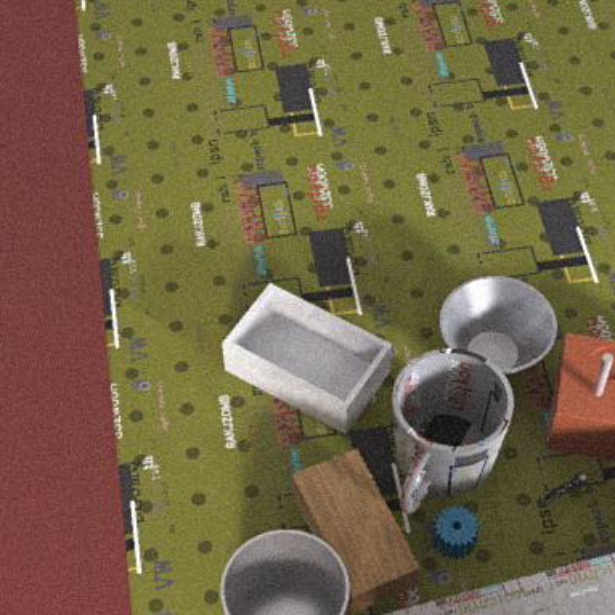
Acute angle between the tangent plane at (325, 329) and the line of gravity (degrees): 1
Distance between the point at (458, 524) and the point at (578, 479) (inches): 4
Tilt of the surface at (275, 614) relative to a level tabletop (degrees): 0
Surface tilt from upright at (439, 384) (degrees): 4
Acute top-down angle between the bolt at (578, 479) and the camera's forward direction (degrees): 60
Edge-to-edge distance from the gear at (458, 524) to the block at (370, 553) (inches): 1
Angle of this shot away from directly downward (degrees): 35
